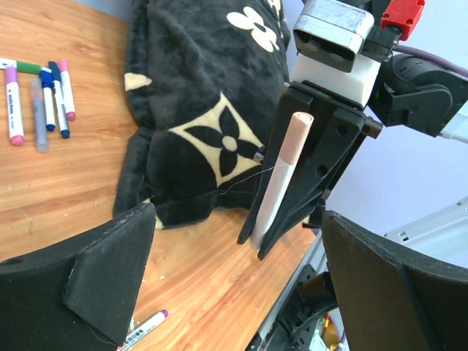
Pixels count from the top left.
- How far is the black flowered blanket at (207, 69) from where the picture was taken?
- 43.8 cm
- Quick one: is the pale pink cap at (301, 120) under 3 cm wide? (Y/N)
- Y
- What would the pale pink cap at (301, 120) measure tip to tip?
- 3.1 cm
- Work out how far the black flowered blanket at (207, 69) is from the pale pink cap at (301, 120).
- 32.1 cm
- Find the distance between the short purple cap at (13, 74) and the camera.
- 35.2 cm
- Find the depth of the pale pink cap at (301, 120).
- 15.8 cm
